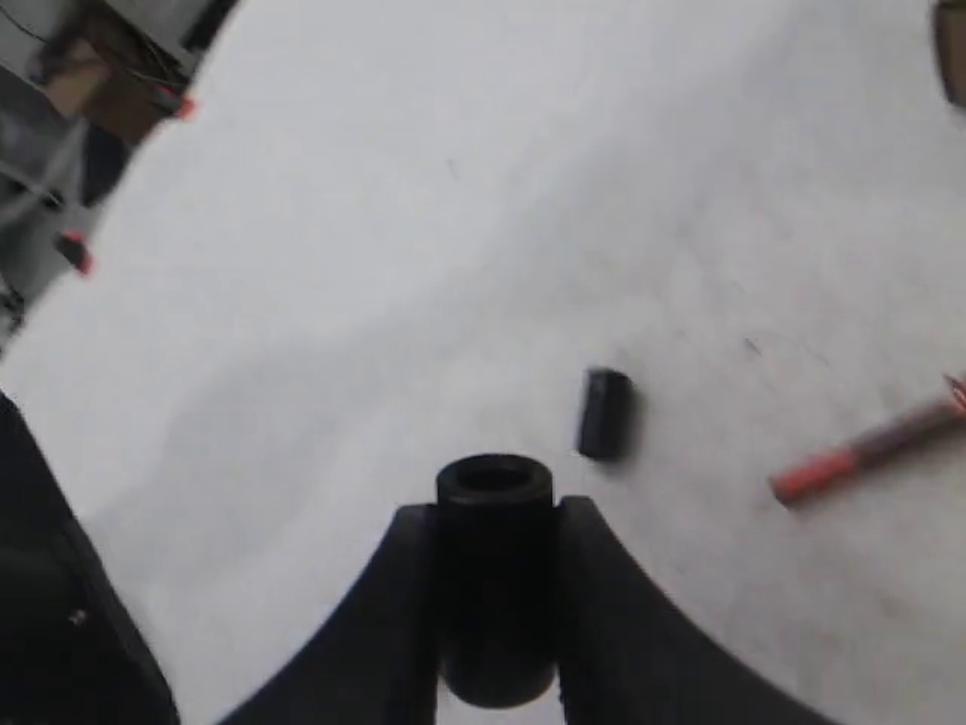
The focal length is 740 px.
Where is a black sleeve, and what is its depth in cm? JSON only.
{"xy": [494, 567], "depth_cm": 10.7}
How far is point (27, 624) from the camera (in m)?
0.399
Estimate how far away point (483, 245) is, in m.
0.377
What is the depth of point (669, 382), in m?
0.287
